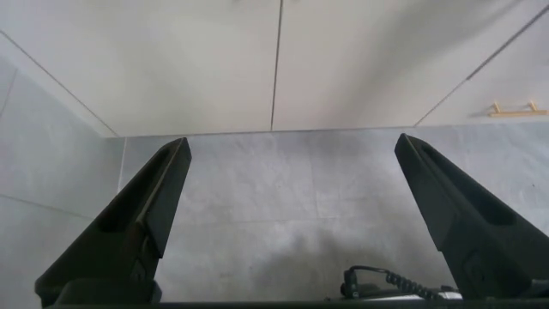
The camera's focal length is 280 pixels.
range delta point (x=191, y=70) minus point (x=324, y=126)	-22.8 centimeters
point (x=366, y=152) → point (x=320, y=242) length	30.5 centimeters
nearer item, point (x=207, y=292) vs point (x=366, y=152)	point (x=207, y=292)
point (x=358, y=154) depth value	82.7 centimeters
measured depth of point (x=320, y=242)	73.4 centimeters
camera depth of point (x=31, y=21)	37.1 centimeters
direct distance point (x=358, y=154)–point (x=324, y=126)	18.4 centimeters
